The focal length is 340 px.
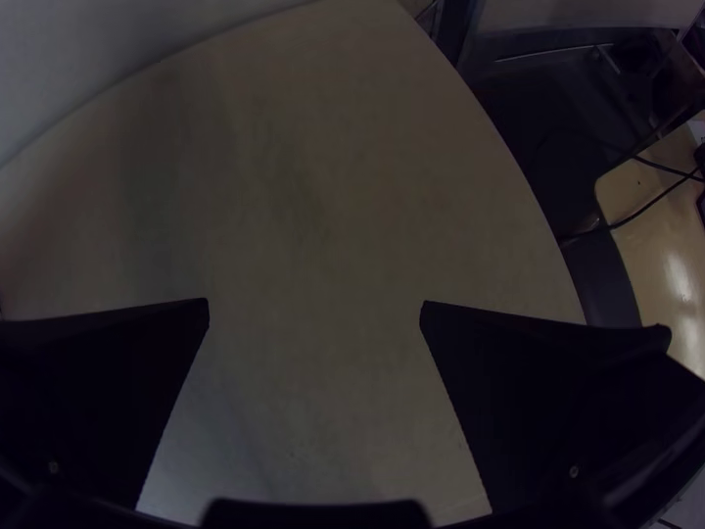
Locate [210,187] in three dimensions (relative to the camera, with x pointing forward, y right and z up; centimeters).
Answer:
(28.7, -13.2, 7.0)

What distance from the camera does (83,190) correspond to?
0.286 metres

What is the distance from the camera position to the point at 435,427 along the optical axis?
251 millimetres

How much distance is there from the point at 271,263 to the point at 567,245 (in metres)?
0.453

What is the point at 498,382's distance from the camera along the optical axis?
0.071 meters

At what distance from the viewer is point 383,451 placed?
247 millimetres

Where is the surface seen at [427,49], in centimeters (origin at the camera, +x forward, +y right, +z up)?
(31.7, 9.2, 23.7)

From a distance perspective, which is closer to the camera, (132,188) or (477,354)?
(477,354)

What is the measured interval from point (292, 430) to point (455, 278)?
18.3 centimetres

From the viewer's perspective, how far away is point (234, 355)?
0.261 meters

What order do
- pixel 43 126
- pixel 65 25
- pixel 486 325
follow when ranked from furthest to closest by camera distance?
pixel 43 126, pixel 65 25, pixel 486 325

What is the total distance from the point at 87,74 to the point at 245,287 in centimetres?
36.8

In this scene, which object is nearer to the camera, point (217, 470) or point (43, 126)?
point (217, 470)

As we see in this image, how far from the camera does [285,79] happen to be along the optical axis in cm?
30.9

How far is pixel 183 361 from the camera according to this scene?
0.087 meters

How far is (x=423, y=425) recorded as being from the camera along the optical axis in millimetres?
251

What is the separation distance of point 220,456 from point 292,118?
12.70 inches

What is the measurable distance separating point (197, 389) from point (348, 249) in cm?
17.8

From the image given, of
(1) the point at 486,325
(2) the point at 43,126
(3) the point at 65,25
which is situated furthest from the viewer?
(2) the point at 43,126

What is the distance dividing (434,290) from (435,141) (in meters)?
0.138

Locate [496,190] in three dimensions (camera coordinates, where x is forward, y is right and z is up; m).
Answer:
(0.286, 0.135, 0.064)

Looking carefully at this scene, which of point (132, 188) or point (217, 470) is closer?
point (217, 470)

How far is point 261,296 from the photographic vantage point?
10.64 inches
